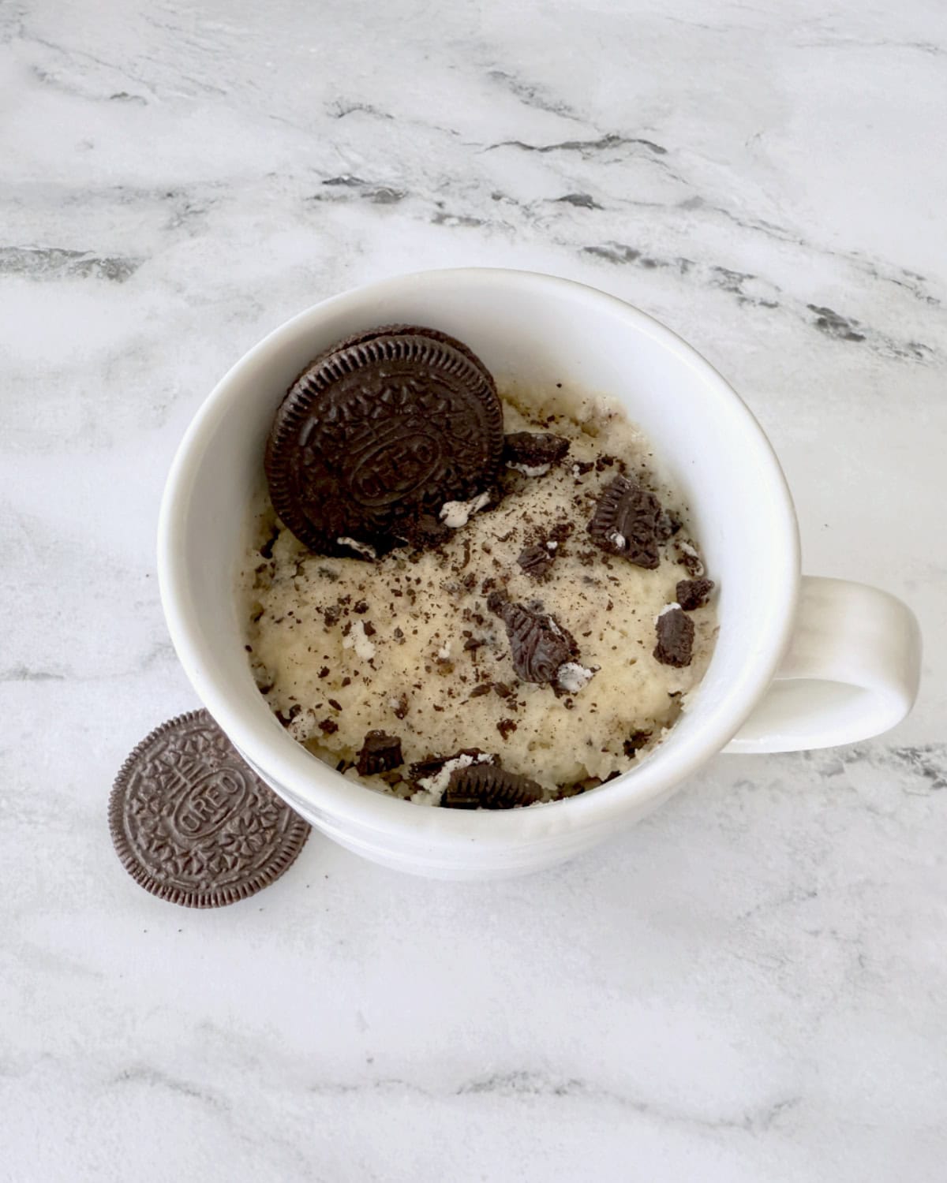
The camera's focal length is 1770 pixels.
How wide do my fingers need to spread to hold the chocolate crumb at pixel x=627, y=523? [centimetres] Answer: approximately 1.8 centimetres
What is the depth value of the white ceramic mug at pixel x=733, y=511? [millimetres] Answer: approximately 315 millimetres
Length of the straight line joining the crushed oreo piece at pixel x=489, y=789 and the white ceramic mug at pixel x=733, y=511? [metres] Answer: approximately 0.066 metres
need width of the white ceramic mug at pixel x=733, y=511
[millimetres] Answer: approximately 103 millimetres
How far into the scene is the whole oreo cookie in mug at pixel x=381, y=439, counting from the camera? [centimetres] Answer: approximately 32.7 centimetres
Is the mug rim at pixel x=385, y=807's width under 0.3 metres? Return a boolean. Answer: true
